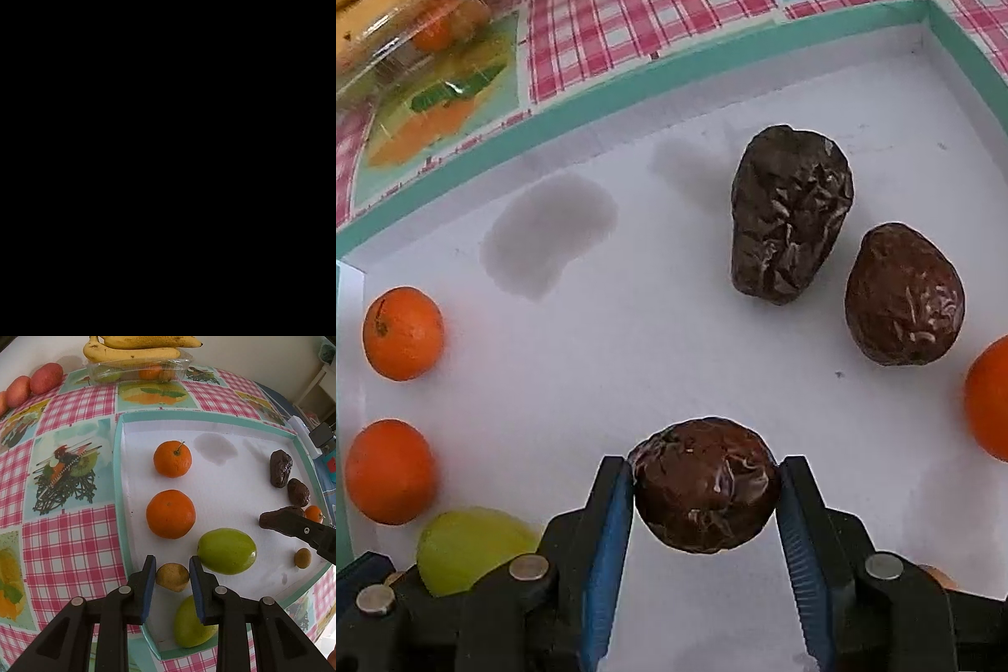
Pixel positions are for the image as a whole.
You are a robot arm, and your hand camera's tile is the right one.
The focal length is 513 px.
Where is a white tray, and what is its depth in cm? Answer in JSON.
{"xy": [924, 129], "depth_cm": 16.7}
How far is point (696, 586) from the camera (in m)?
0.146
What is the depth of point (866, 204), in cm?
16.5
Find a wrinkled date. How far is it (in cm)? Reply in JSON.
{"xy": [706, 487], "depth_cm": 10.6}
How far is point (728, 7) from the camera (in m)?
0.201
